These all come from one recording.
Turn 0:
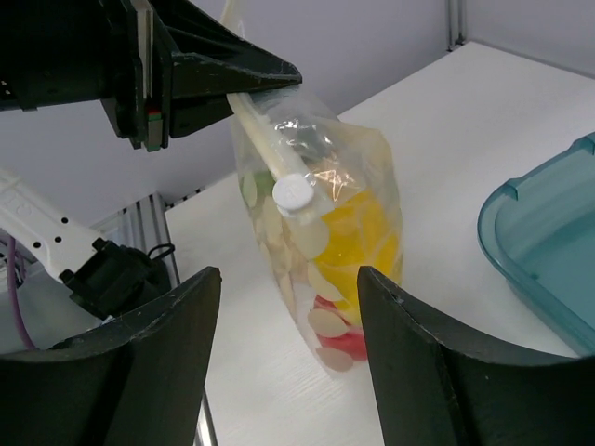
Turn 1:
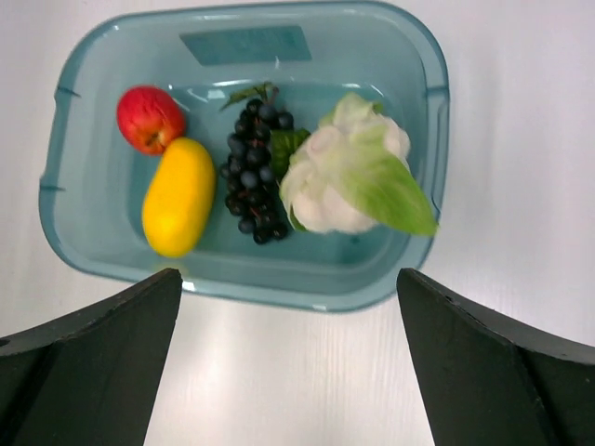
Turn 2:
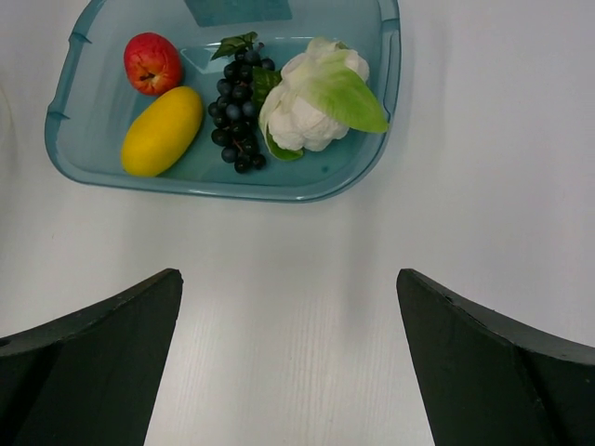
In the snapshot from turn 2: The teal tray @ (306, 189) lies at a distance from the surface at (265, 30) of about 24 cm.
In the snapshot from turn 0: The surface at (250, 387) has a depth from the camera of 41 cm.
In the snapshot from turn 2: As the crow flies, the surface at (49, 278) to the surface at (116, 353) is 44 cm.
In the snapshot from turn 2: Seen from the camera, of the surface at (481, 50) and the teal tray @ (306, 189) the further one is the surface at (481, 50).
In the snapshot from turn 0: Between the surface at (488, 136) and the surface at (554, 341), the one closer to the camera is the surface at (554, 341).
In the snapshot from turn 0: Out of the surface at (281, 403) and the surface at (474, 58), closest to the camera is the surface at (281, 403).
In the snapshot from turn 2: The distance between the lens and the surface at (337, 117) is 30 cm.
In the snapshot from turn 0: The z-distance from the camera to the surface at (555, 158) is 38 cm.
